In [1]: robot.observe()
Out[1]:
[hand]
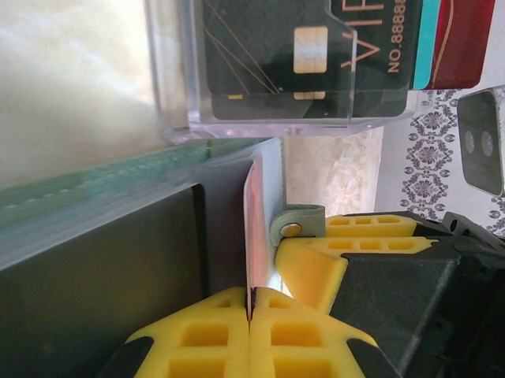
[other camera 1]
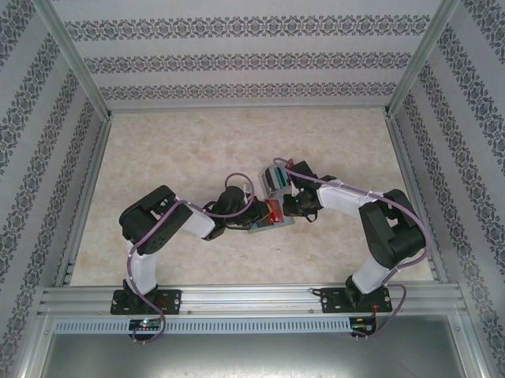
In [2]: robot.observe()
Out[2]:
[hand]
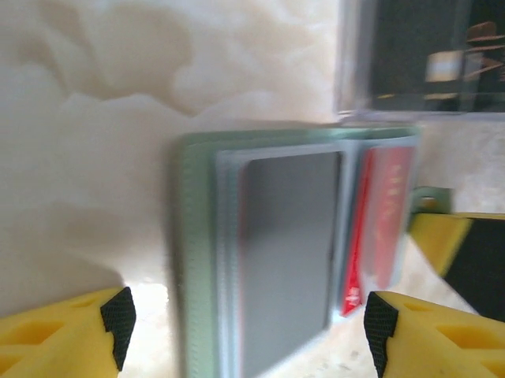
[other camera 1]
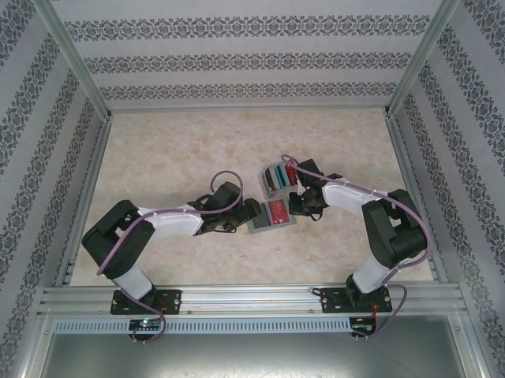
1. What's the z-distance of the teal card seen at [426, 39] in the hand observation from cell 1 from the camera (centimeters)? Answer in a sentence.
The range from the camera to the teal card seen at [426, 39] in the hand observation from cell 1 is 10.7 cm.
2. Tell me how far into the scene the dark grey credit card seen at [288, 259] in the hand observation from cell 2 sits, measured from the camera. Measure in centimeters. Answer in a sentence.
In camera coordinates, the dark grey credit card seen at [288, 259] in the hand observation from cell 2 has a depth of 12.0 cm.
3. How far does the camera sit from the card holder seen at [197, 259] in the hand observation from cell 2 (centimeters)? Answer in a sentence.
The card holder seen at [197, 259] in the hand observation from cell 2 is at a depth of 10.0 cm.
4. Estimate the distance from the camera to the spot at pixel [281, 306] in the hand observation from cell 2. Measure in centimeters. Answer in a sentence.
In camera coordinates, the spot at pixel [281, 306] in the hand observation from cell 2 has a depth of 12.3 cm.
